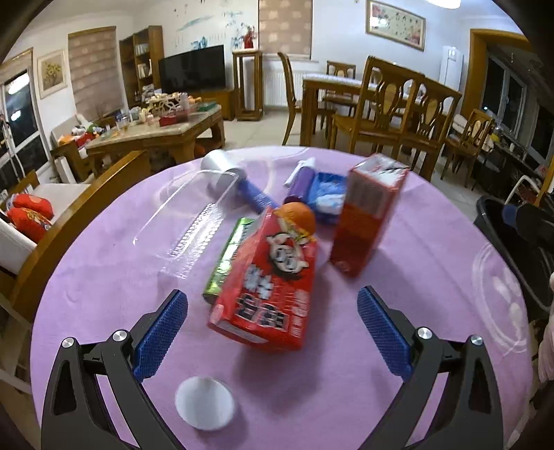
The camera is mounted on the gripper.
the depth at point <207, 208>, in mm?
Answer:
228 millimetres
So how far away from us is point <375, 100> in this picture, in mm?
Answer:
1114 millimetres
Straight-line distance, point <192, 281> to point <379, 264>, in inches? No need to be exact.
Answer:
6 inches
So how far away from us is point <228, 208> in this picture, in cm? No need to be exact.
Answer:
23 centimetres
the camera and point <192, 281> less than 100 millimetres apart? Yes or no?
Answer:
no
